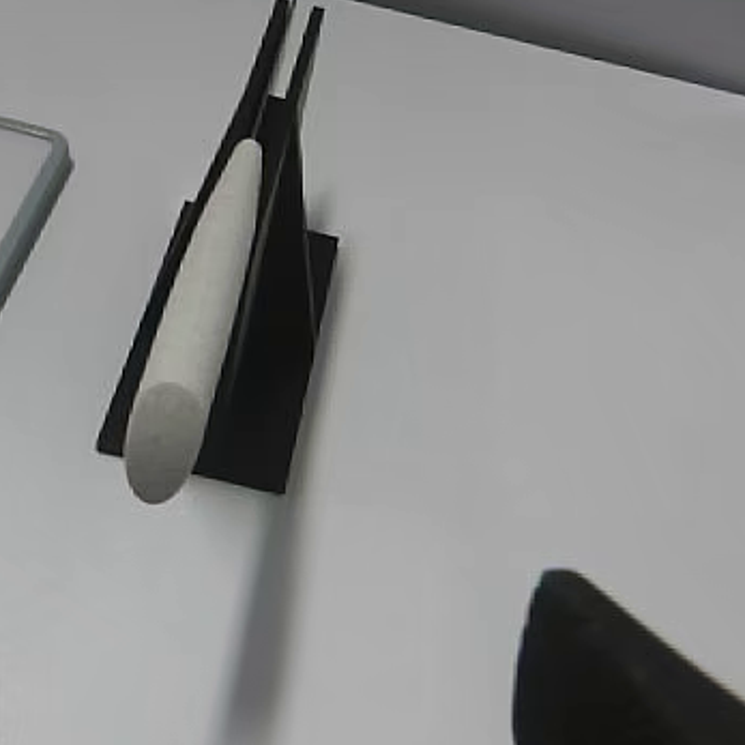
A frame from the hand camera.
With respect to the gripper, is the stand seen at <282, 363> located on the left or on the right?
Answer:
right
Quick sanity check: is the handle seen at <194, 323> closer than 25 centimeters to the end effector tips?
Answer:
yep
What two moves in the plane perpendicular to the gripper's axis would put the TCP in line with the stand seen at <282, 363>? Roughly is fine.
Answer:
1 centimeter right / 8 centimeters down
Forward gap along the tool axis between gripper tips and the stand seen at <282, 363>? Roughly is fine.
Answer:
33 centimeters
